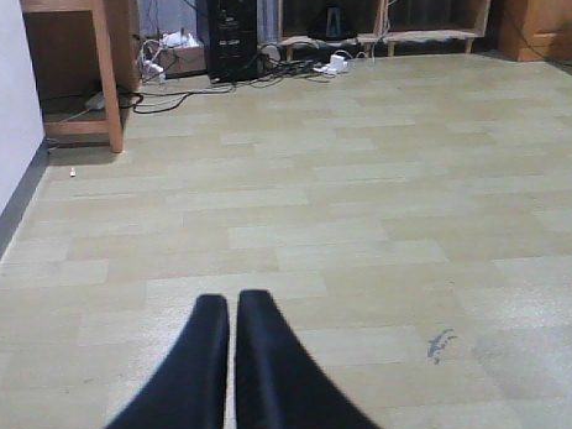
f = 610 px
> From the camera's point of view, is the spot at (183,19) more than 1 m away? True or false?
true
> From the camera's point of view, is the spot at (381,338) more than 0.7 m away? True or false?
true
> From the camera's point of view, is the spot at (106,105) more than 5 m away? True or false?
false
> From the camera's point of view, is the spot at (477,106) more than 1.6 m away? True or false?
true
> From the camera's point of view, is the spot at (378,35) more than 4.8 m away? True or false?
false
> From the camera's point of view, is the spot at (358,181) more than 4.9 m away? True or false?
false
